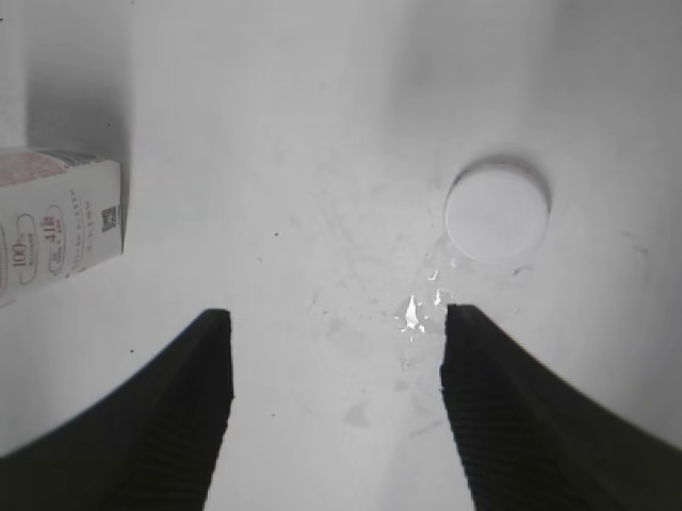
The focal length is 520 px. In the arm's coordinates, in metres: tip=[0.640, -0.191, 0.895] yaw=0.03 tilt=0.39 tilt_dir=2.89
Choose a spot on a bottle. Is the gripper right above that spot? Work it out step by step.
Bottle: pixel (53, 219)
Where the gripper would land: (430, 216)
Gap right in the picture ≈ -0.148 m
Gap up in the picture ≈ -0.002 m
Picture right, in the arm's axes = (cos(yaw), sin(yaw)) = (cos(0.03), sin(0.03)) = (1.000, 0.030)
Picture up, in the arm's axes = (-sin(yaw), cos(yaw)) = (-0.030, 1.000)
Move = gap right × picture right + gap up × picture up = -0.148 × (1.000, 0.030) + (-0.002) × (-0.030, 1.000) = (-0.148, -0.006) m
New position = tip + move = (0.640, -0.191) + (-0.148, -0.006) = (0.492, -0.197) m
Distance to move = √((-0.148)² + (-0.006)²) = 0.148 m
Lined up (within 0.02 m)? 0.148 ≥ 0.02, so no
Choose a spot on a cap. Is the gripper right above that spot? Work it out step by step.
Cap: pixel (496, 211)
Where the gripper would land: (430, 216)
Gap right in the picture ≈ 0.026 m
Gap up in the picture ≈ 0.005 m
Picture right, in the arm's axes = (cos(yaw), sin(yaw)) = (cos(0.03), sin(0.03)) = (1.000, 0.030)
Picture up, in the arm's axes = (-sin(yaw), cos(yaw)) = (-0.030, 1.000)
Move = gap right × picture right + gap up × picture up = 0.026 × (1.000, 0.030) + 0.005 × (-0.030, 1.000) = (0.026, 0.006) m
New position = tip + move = (0.640, -0.191) + (0.026, 0.006) = (0.666, -0.185) m
Distance to move = √(0.026² + 0.006²) = 0.027 m
Lined up (within 0.02 m)? 0.027 ≥ 0.02, so no
